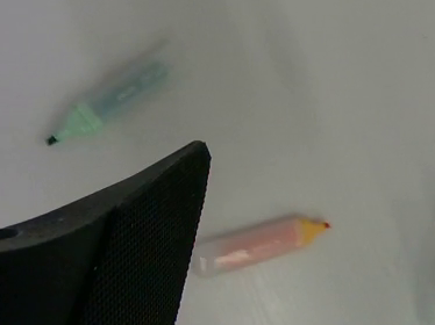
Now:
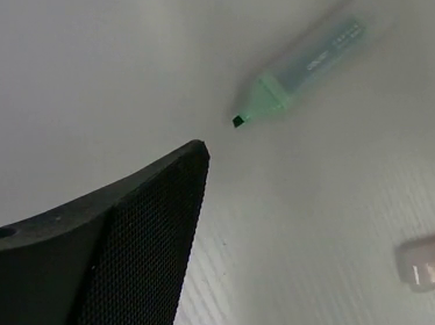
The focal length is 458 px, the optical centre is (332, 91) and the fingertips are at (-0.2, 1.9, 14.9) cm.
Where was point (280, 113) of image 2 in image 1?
[90, 134]
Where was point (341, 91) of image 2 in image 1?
[145, 118]
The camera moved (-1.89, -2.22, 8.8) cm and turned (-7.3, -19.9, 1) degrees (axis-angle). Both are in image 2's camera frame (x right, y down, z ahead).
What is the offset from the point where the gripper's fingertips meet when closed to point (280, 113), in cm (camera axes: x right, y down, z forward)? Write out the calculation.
Same point in image 1: (90, 134)
Lens distortion: small
Corrected for the turn = (90, 134) rotated by (7.3, 19.9, -1) degrees = (269, 76)
Parallax in y = 76 - 113 = -37 px
Pixels from centre = 76 - 91 = -15 px
Depth = (focal length · move down - pixels from centre · move ahead) / parallax = (458 · (-2.22) - (-15) · 8.8) / (-37) = (-1016.76 - (-132)) / (-37) = -884.76 / (-37) = 23.9 cm
Right of the camera = (x - centre x) · depth / focal length = (280 - 332) · 23.9 / 458 = -2.7 cm
Down from the camera = (y - centre y) · depth / focal length = (113 - 91) · 23.9 / 458 = 1.1 cm
From the fingertips = (right, down, depth) - fingertips = (-2.7, 1.1, 23.9) - (-0.2, 1.9, 14.9) = (-2.5, -0.8, 9.0) cm
Between the fingers? no
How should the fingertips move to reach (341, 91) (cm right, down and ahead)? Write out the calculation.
Same point in image 1: (145, 118)
Lens distortion: small
Corrected for the turn = (145, 118) rotated by (7.3, 19.9, -1) degrees = (314, 61)
Parallax in y = 61 - 91 = -30 px
Pixels from centre = 61 - 91 = -30 px
Depth = (focal length · move down - pixels from centre · move ahead) / parallax = (458 · (-2.22) - (-30) · 8.8) / (-30) = (-1016.76 - (-264)) / (-30) = -752.76 / (-30) = 25.1 cm
Right of the camera = (x - centre x) · depth / focal length = (341 - 332) · 25.1 / 458 = 0.5 cm
Down from the camera = (y - centre y) · depth / focal length = (91 - 91) · 25.1 / 458 = 0.0 cm
From the fingertips = (right, down, depth) - fingertips = (0.5, 0.0, 25.1) - (-0.2, 1.9, 14.9) = (0.7, -1.9, 10.2) cm
Between the fingers? no
